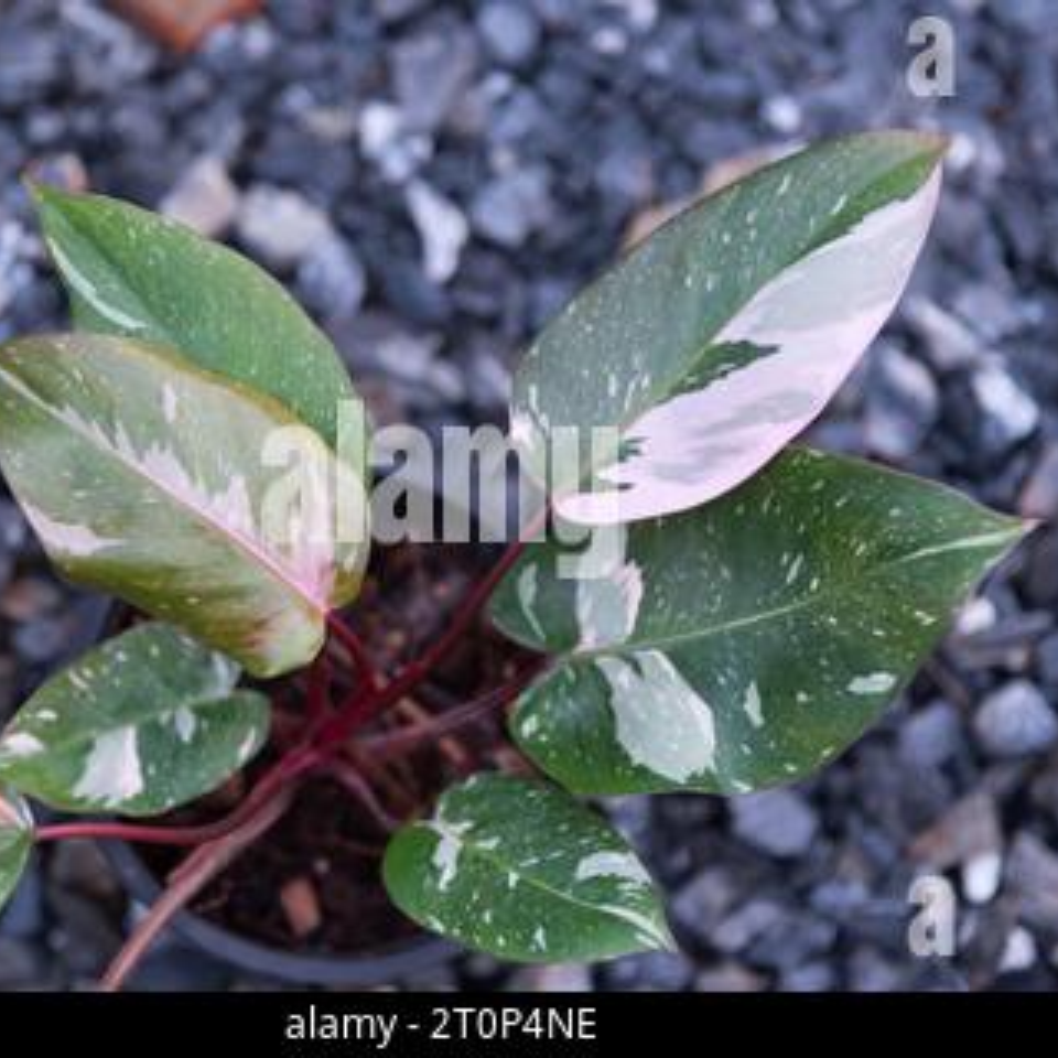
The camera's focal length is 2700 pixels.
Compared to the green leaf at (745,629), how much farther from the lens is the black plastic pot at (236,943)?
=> 0.090 metres
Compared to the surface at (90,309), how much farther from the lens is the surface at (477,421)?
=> 0.173 metres
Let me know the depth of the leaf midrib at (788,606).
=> 0.541 metres
